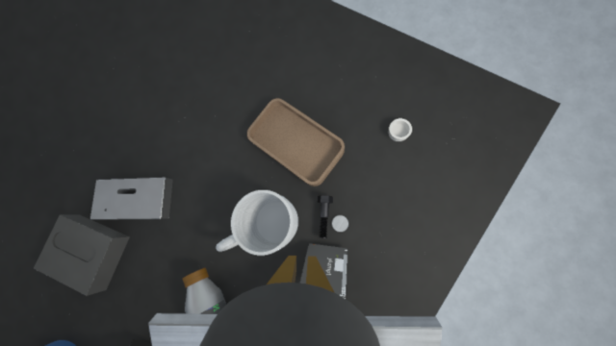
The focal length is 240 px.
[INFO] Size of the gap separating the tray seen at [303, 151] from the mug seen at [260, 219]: 0.04m
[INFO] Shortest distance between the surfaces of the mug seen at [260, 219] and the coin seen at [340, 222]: 0.05m
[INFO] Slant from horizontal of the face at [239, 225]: 88 degrees
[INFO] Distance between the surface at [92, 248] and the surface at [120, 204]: 0.07m
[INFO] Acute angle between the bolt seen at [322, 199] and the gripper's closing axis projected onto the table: 86 degrees
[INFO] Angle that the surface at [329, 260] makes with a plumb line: 41 degrees
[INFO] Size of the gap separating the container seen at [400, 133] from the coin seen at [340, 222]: 0.13m
